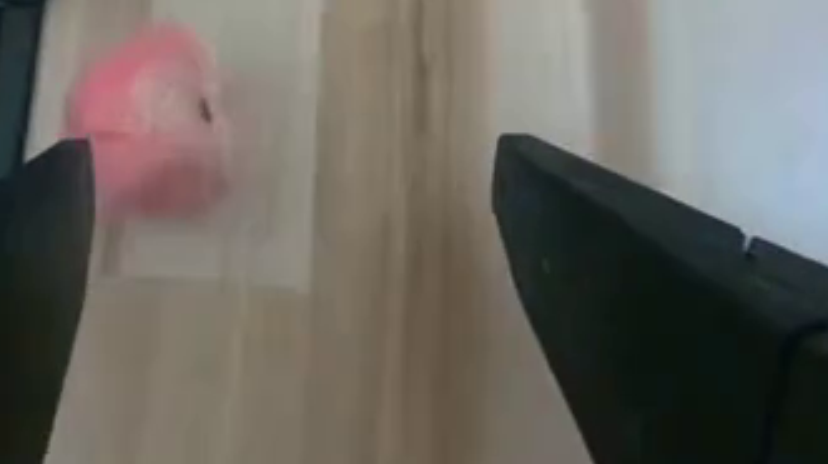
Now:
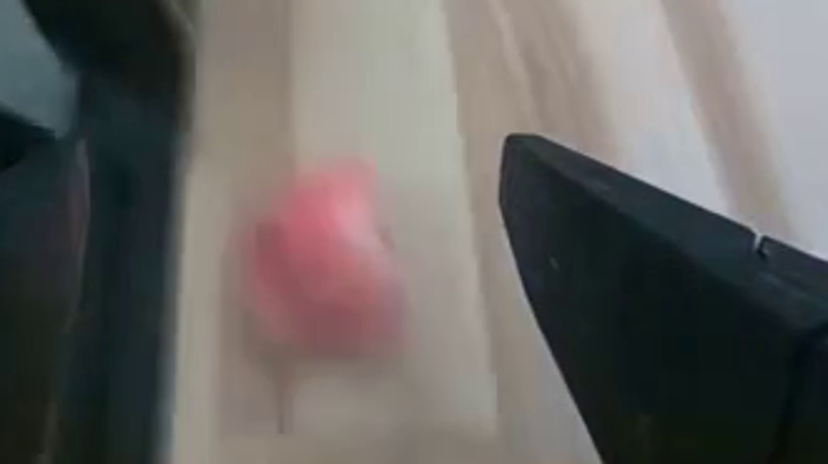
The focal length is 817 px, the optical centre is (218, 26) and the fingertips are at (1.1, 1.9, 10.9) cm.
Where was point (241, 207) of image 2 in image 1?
[94, 60]
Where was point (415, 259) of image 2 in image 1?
[252, 122]
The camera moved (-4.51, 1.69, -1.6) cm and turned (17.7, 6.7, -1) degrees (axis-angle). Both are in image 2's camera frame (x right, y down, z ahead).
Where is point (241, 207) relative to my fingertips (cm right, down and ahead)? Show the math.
Same point in image 1: (94, 60)
Lens distortion: small
With the camera's turn undone = (94, 60) rotated by (-17.7, -6.7, 1) degrees = (-21, 326)
Shift in x = -21 − 241 = -262 px
Pixels from centre = -21 − 218 = -239 px
Depth = (focal length × move right − pixels from centre × move ahead) / shift = (817 × (-4.51) − (-239) × (-1.6)) / (-262) = (-3684.67 − 382.4) / (-262) = -4067.07 / (-262) = 15.5 cm
Right of the camera = (x − centre x) × depth / focal length = (241 − 218) × 15.5 / 817 = 0.4 cm
Down from the camera = (y − centre y) × depth / focal length = (207 − 26) × 15.5 / 817 = 3.4 cm
From the fingertips = (right, down, depth) − fingertips = (0.4, 3.4, 15.5) − (1.1, 1.9, 10.9) = (-0.7, 1.5, 4.6) cm
If I closed now, would that point be between the fingertips? no
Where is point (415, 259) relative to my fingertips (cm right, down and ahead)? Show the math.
Same point in image 1: (252, 122)
Lens distortion: small
With the camera's turn undone = (252, 122) rotated by (-17.7, -6.7, 1) degrees = (150, 397)
Shift in x = 150 − 415 = -265 px
Pixels from centre = 150 − 218 = -68 px
Depth = (focal length × move right − pixels from centre × move ahead) / shift = (817 × (-4.51) − (-68) × (-1.6)) / (-265) = (-3684.67 − 108.8) / (-265) = -3793.47 / (-265) = 14.3 cm
Right of the camera = (x − centre x) × depth / focal length = (415 − 218) × 14.3 / 817 = 3.4 cm
Down from the camera = (y − centre y) × depth / focal length = (259 − 26) × 14.3 / 817 = 4.1 cm
From the fingertips = (right, down, depth) − fingertips = (3.4, 4.1, 14.3) − (1.1, 1.9, 10.9) = (2.3, 2.2, 3.4) cm
If I closed now, would that point be between the fingertips? no
